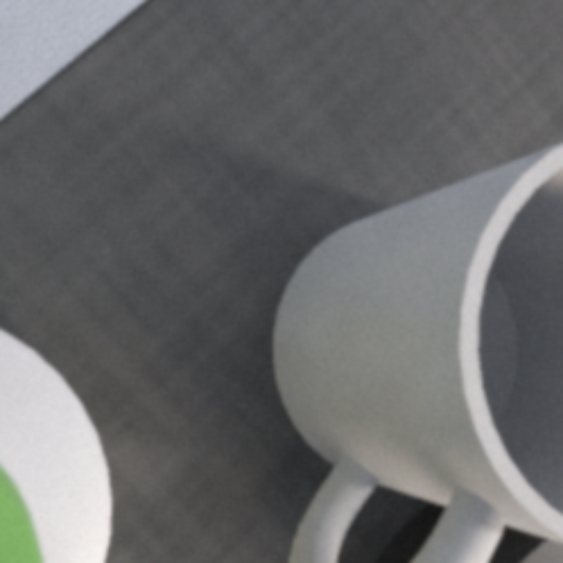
How far does the point at (324, 32) lie from the point of view of this shot?
A: 22.3 cm
B: 12.3 cm
A
Say the depth of the point at (46, 347).
A: 19.2 cm
B: 9.3 cm
A
If I'm looking through this camera, how far away is the point at (283, 335)?
A: 12.4 cm
B: 20.4 cm
B
Could you estimate how far the point at (118, 297) is from the camera?
A: 19.9 cm
B: 33.5 cm
A
I'd like the distance from the camera to the point at (340, 455).
A: 30.7 cm
B: 12.5 cm
C: 48.0 cm
D: 19.6 cm
D
Can you estimate how far the point at (324, 32) is from the point at (202, 512)?
A: 22.6 cm
B: 7.1 cm
C: 12.7 cm
C
